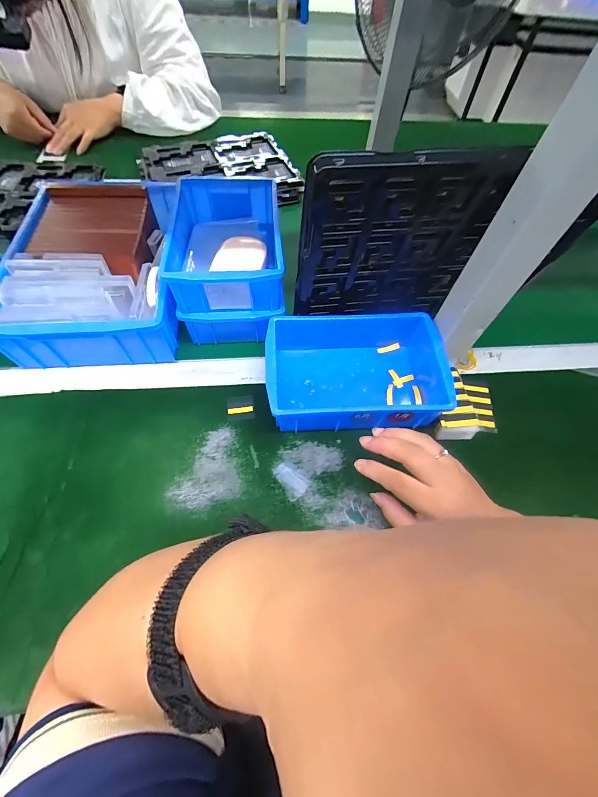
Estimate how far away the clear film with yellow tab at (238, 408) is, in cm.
39.3
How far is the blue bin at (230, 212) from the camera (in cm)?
41.5
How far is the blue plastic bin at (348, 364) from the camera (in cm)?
39.1
